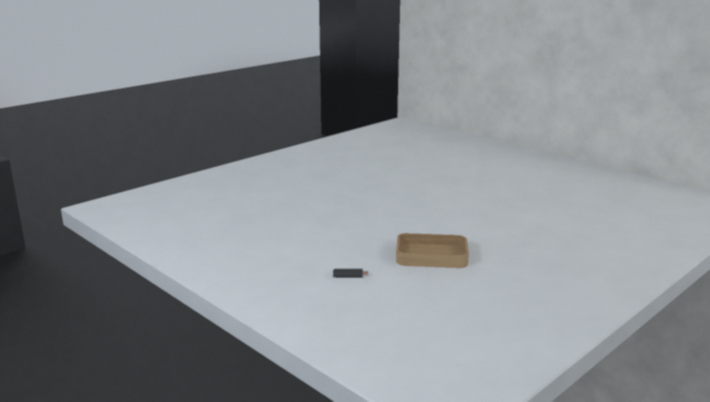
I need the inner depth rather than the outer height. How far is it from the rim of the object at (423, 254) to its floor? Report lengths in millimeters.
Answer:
About 14 millimeters
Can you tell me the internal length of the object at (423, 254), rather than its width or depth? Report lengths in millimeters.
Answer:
About 89 millimeters
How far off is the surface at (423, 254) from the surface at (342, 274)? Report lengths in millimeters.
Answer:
About 110 millimeters
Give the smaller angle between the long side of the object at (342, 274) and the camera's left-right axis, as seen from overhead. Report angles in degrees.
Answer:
About 0°
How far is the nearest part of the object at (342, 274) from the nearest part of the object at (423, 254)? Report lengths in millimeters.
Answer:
About 49 millimeters
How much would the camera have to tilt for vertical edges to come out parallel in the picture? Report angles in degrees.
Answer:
About 22°
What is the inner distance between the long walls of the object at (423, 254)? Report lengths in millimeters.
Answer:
About 61 millimeters
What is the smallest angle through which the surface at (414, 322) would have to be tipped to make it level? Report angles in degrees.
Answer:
About 0°
